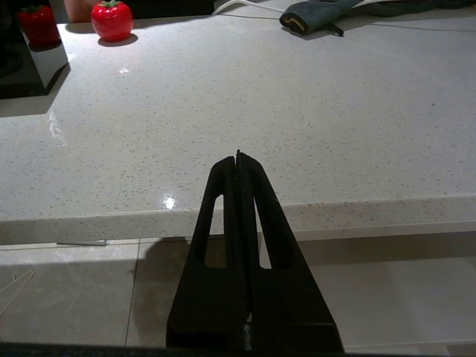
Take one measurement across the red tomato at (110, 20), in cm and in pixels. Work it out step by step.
Real size ≈ 7.4 cm
Opposite edges: (92, 23), (132, 17)
Apparent size = √((132 - 92)² + (23 - 17)²) = 40 px
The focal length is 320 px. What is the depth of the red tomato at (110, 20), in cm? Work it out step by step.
Distance = focal length · real size / apparent size = 320 · 7.4 / 40 = 59.2 cm
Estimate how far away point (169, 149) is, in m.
0.367
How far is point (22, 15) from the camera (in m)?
0.418
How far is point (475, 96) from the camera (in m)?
0.423
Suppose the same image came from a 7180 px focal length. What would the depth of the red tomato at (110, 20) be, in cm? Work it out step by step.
Distance = focal length · real size / apparent size = 7180 · 7.4 / 40 = 1328.3 cm
